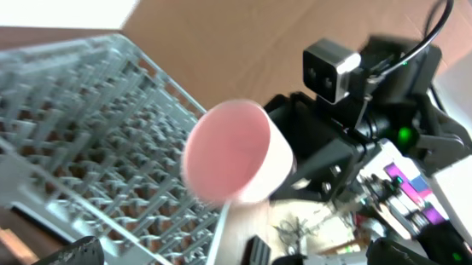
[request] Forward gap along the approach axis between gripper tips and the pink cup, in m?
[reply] 0.106
